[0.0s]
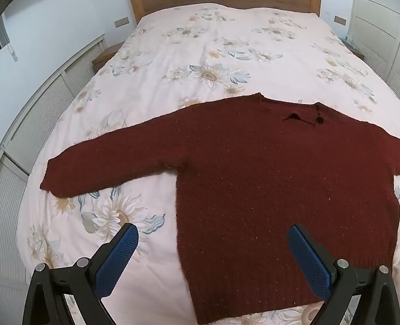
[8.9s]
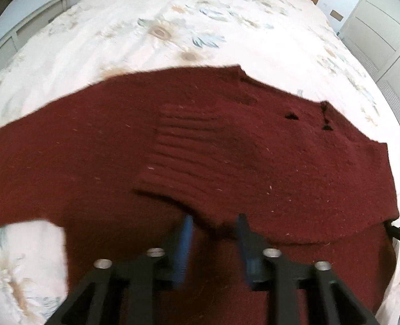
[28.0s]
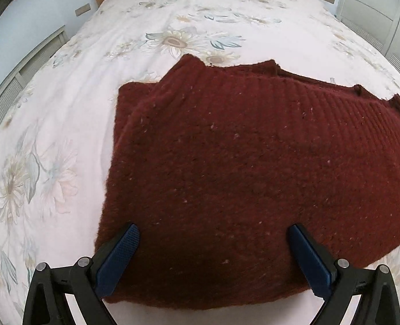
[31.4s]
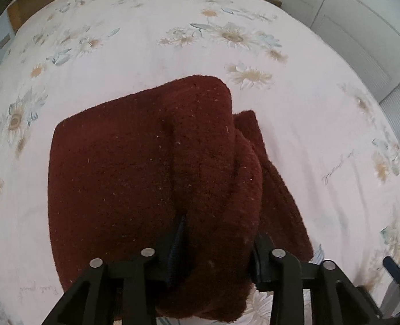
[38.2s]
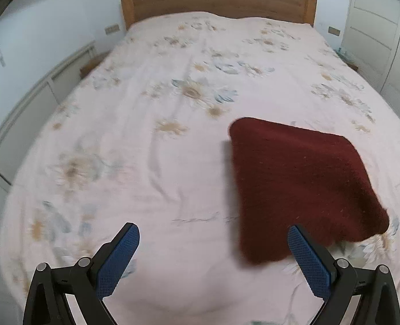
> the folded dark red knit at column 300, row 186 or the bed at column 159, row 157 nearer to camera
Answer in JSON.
{"value": "folded dark red knit"}
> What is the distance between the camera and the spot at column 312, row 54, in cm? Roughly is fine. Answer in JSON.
{"value_cm": 75}
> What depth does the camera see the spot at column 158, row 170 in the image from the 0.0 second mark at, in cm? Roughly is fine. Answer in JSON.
{"value_cm": 33}
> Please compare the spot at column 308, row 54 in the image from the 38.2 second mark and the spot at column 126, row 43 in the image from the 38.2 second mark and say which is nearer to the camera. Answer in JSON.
{"value": "spot at column 308, row 54 in the image from the 38.2 second mark"}
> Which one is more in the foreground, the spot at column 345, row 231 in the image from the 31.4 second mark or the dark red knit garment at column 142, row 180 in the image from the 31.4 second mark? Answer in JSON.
{"value": "dark red knit garment at column 142, row 180 in the image from the 31.4 second mark"}
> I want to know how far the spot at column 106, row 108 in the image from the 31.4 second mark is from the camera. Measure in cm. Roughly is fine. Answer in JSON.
{"value_cm": 16}
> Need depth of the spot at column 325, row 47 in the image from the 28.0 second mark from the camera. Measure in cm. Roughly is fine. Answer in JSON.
{"value_cm": 30}
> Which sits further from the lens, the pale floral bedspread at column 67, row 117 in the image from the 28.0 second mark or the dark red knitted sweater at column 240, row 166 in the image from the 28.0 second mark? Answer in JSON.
{"value": "pale floral bedspread"}
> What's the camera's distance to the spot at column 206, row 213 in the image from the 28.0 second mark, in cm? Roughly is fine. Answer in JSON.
{"value_cm": 11}
